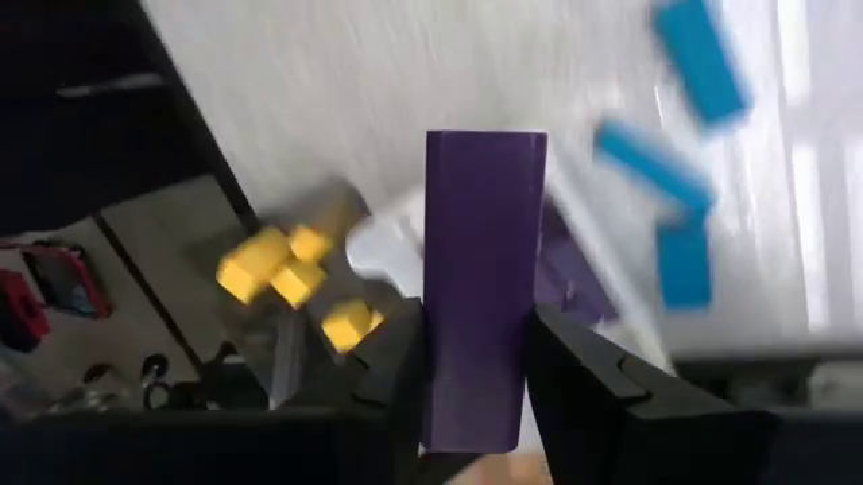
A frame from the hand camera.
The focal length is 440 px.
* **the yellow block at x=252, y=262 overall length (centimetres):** 6.5
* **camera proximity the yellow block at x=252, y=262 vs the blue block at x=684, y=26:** blue block
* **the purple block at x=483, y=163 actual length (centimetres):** 7.0
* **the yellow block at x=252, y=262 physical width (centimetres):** 3.8
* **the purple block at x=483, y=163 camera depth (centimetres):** 8.5
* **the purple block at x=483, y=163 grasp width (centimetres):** 2.3
